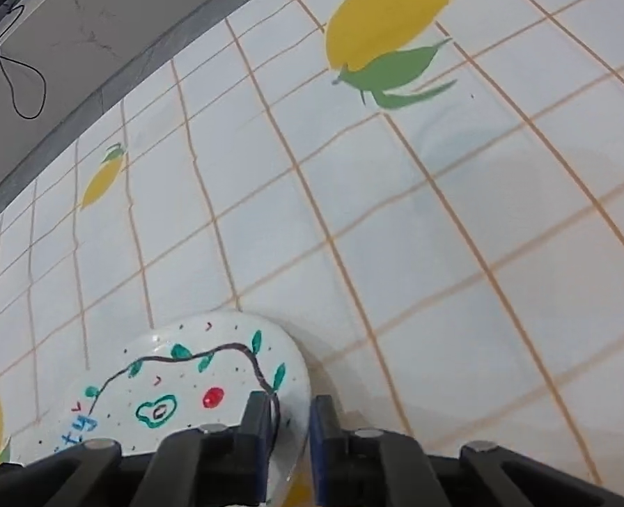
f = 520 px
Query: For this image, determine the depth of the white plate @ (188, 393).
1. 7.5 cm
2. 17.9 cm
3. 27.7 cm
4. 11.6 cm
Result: 2.
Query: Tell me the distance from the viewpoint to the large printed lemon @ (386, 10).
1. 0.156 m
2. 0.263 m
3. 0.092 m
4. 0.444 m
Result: 2.
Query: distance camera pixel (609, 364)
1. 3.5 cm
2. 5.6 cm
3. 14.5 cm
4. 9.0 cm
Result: 3.
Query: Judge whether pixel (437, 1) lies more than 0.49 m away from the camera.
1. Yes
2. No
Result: 2.
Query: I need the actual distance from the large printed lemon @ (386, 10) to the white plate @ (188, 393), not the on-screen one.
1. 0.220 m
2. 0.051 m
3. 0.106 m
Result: 1.
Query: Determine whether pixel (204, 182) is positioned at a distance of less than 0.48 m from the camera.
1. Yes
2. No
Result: 1.
